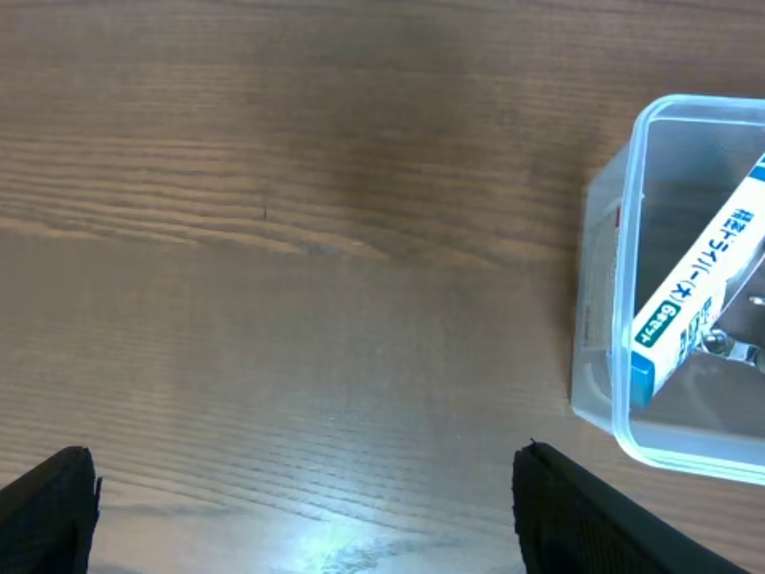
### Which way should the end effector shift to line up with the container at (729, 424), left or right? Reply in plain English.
To line up with the container at (729, 424), the gripper must shift right.

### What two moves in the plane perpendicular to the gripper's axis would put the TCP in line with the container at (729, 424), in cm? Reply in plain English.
The in-plane displacement from the gripper axis to the container at (729, 424) amounts to 25.9 cm to the right and 15.1 cm down.

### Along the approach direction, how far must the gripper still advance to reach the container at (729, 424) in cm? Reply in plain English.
For the fingertips to be even with the container at (729, 424), the arm must advance 18.5 cm.

